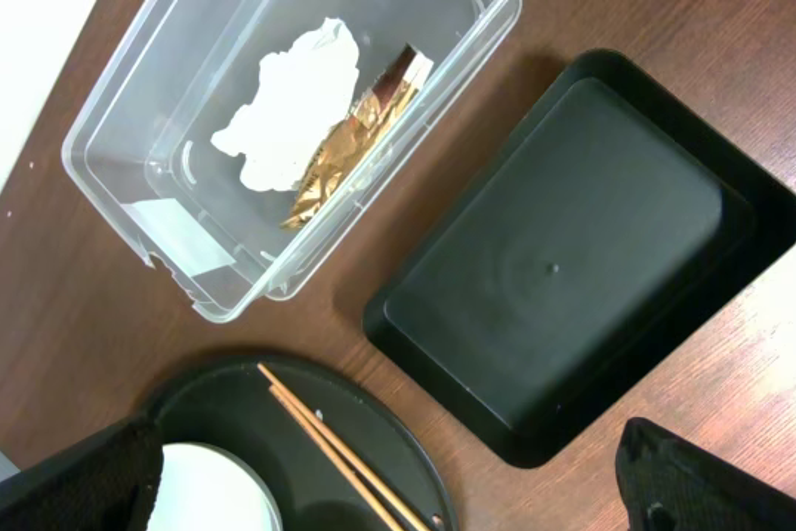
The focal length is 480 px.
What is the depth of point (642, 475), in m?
0.086
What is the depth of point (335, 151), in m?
0.378
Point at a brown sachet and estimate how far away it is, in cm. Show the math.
Pixel: (355, 135)
Edges: (291, 208), (423, 57)
Size in pixels = √((423 - 291)² + (208 - 57)²) = 201 px
Physical size ≈ 15.5 cm
Depth = focal length · physical size / size in pixels = 480 · 15.5 / 201 = 37.0 cm
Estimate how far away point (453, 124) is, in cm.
38.7
